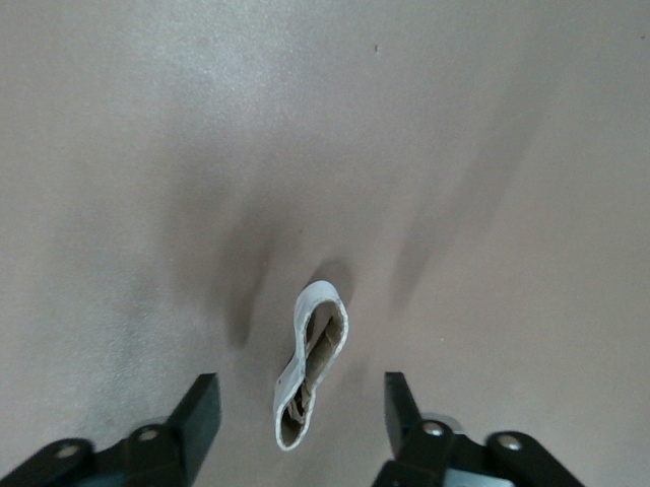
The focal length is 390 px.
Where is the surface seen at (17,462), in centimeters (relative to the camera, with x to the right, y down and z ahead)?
(-13.4, 9.4, 17.0)

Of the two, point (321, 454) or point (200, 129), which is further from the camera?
point (321, 454)

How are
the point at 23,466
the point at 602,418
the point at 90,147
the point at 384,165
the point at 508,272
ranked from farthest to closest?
the point at 602,418
the point at 508,272
the point at 384,165
the point at 90,147
the point at 23,466

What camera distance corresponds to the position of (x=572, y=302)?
20.8cm

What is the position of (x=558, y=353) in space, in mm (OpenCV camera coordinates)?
(127, 60, 215)

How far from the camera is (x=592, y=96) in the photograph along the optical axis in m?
0.18

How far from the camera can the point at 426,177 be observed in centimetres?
17.3

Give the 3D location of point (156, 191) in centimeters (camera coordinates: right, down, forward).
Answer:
(-6.7, -2.1, 15.3)

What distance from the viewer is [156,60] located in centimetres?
14.1

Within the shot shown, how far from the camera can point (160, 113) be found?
5.75 inches

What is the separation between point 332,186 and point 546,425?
191 millimetres

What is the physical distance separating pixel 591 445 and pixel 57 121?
32.5cm

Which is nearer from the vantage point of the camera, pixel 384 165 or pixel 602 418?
pixel 384 165

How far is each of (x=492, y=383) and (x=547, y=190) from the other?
4.14 inches

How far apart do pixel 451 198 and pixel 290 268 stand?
79 mm

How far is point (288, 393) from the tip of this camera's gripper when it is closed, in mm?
15

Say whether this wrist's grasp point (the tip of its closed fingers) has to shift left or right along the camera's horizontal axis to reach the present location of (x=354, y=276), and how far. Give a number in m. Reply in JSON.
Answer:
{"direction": "right", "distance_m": 0.023}

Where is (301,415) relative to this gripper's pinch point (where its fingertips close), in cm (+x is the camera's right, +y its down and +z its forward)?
(-0.2, 2.1, 2.2)

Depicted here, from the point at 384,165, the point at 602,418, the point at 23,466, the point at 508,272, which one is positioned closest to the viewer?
the point at 23,466

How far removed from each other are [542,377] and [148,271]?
0.21 metres

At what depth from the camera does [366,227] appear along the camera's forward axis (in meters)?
0.17

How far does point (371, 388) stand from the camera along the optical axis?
0.20 m

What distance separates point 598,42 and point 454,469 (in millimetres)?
186

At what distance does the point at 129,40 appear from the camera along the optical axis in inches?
5.43

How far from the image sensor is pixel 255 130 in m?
0.15

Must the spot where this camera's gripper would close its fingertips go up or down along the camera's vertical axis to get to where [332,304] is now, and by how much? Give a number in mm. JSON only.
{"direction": "up", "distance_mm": 33}
